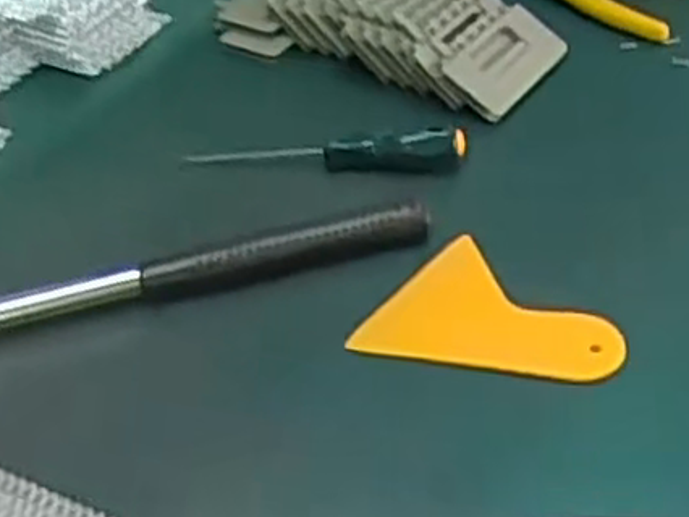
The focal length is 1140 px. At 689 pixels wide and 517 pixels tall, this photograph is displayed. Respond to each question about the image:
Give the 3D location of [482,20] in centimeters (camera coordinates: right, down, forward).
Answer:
(7.7, -13.4, 62.8)

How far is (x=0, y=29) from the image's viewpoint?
661mm

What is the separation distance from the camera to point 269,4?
66.5cm

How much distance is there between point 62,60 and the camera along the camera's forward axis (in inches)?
26.37

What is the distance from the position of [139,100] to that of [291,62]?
8.9 cm

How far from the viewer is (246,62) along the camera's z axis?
67.1 cm

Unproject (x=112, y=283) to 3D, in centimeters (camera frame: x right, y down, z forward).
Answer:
(-9.9, 1.0, 49.9)

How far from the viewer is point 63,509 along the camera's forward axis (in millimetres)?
420

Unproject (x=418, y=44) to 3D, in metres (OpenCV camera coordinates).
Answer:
(0.040, -0.116, 0.610)

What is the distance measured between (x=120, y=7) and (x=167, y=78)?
0.181 ft

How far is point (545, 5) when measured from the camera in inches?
26.26

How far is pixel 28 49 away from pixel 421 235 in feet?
0.93

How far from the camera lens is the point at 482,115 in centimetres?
60.1

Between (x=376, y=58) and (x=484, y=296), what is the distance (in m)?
0.20

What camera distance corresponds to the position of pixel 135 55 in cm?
68.6

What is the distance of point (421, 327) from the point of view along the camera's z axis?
0.47 meters
